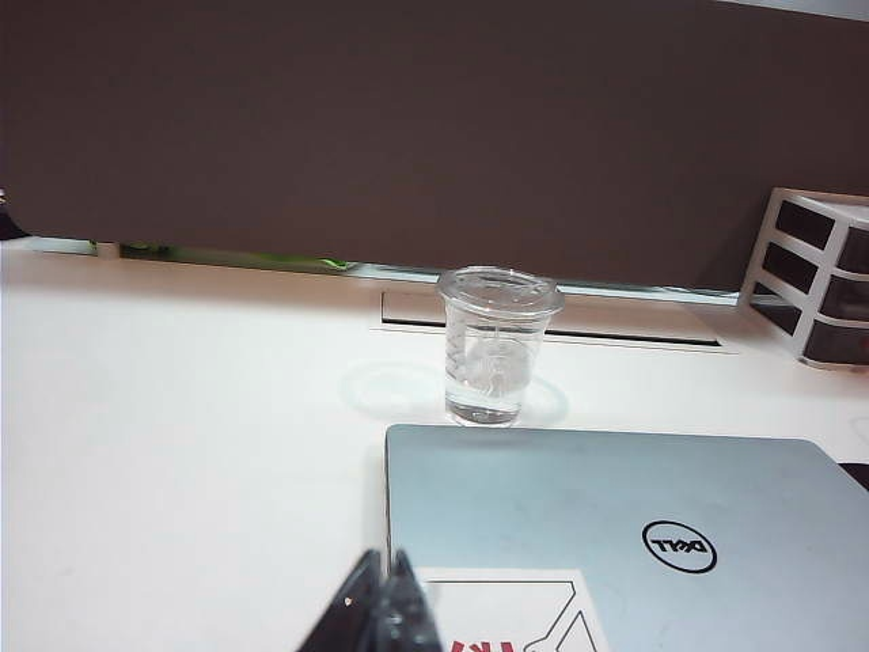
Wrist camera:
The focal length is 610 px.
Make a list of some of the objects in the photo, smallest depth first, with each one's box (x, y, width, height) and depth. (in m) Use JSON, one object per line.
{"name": "silver Dell laptop", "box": [387, 425, 482, 227], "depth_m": 0.346}
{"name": "clear plastic cup", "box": [437, 266, 126, 159], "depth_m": 0.421}
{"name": "white drawer organizer", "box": [739, 189, 130, 182], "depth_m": 0.658}
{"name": "dark brown partition panel", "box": [1, 0, 868, 288], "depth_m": 0.684}

